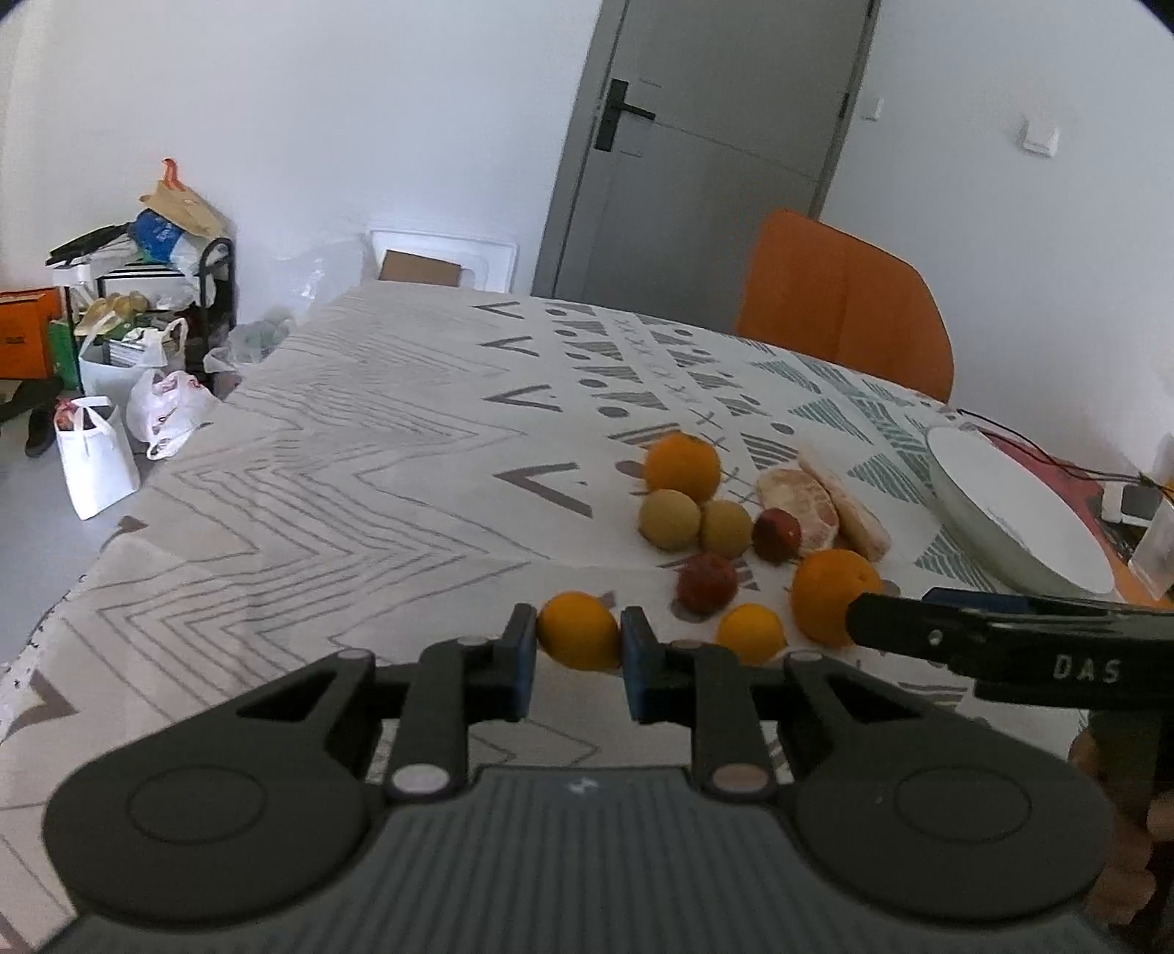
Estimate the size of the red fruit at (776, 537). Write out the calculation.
True size ≈ 2.5 cm
Edge pixels: (769, 562), (784, 510)
Size in the image = √((784 − 769)² + (562 − 510)²) = 54 px
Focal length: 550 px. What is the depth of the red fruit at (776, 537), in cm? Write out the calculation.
Depth = focal length × true size ÷ size in the image = 550 × 2.5 ÷ 54 = 25.5 cm
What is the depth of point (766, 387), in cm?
43.2
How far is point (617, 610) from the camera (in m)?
0.203
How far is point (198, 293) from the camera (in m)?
1.245
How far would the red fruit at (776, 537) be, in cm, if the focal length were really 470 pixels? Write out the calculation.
Depth = focal length × true size ÷ size in the image = 470 × 2.5 ÷ 54 = 21.8 cm
